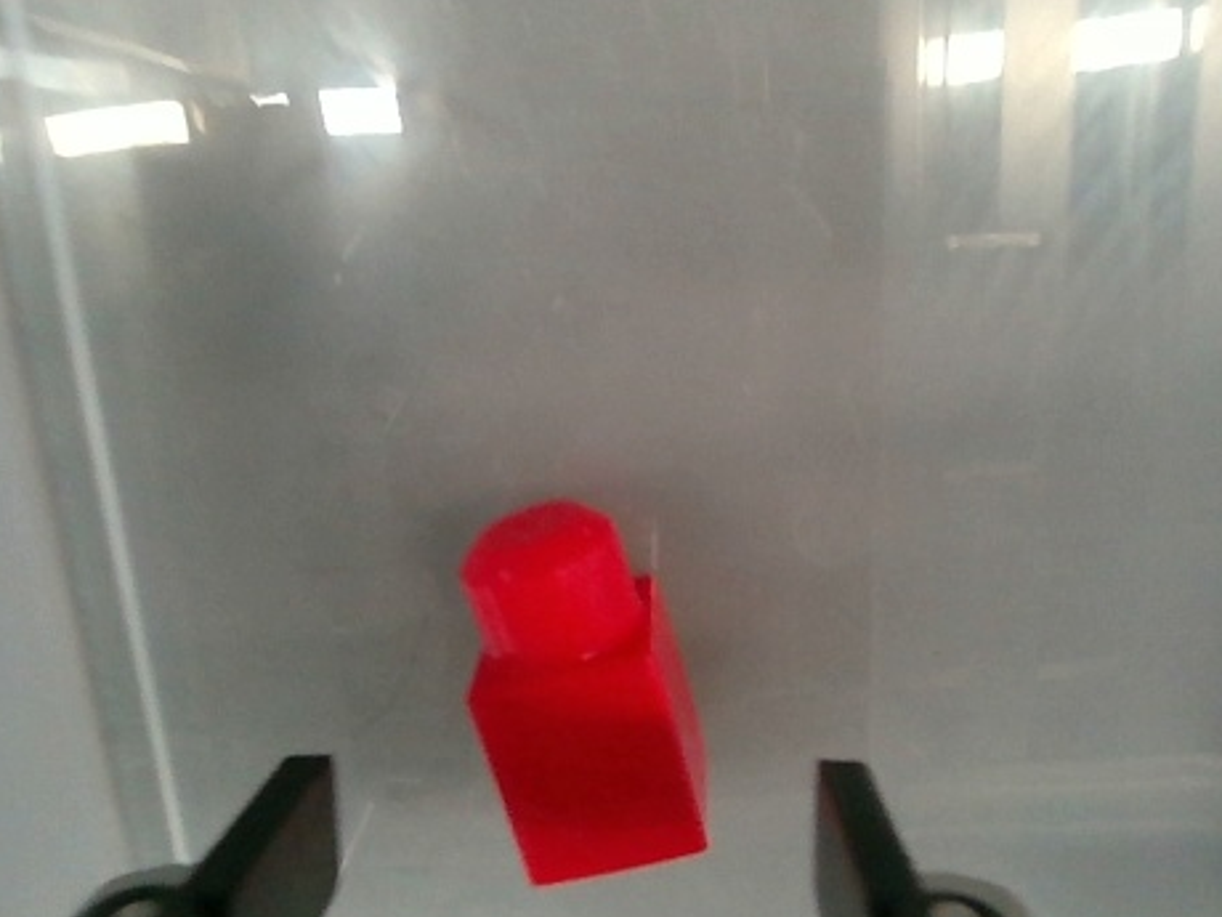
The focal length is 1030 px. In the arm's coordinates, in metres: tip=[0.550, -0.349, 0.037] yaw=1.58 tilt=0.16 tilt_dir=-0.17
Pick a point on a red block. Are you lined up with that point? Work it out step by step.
Red block: at (577, 718)
Going straight down, the gripper lands at: (573, 839)
Gap right in the image ≈ 0.001 m
Gap up in the image ≈ 0.022 m
Image right, in the arm's axes = (cos(yaw), sin(yaw)) = (cos(1.58), sin(1.58)) = (-0.009, 1.000)
Image up, in the arm's axes = (-sin(yaw), cos(yaw)) = (-1.000, -0.009)
Move = gap right · image right + gap up · image up = 0.001 · (-0.009, 1.000) + 0.022 · (-1.000, -0.009) = (-0.022, 0.001) m
Goal = tip + move = (0.550, -0.349) + (-0.022, 0.001) = (0.528, -0.348) m
Length of the move = √((-0.022)² + 0.001²) = 0.022 m
Lined up (within 0.02 m)? 0.022 ≥ 0.02, so no
